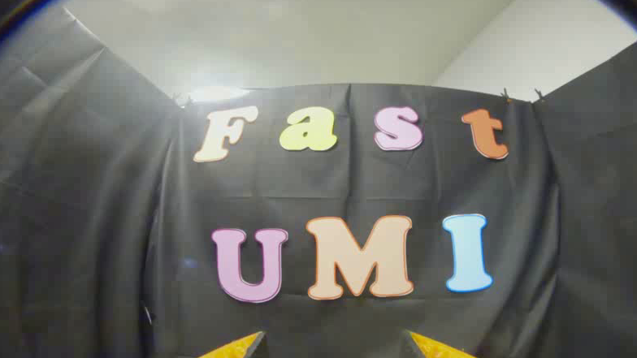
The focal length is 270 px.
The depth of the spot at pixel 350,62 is 2.65 m.
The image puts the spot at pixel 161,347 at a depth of 0.74 m.
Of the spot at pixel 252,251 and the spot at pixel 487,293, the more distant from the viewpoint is the spot at pixel 252,251.
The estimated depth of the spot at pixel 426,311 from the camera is 0.72 m.
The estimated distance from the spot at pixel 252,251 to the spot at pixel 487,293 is 0.87 m.
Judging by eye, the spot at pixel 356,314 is 0.76 m from the camera.
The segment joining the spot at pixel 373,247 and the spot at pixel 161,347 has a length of 1.00 m.
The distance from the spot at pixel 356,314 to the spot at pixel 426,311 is 0.24 m.
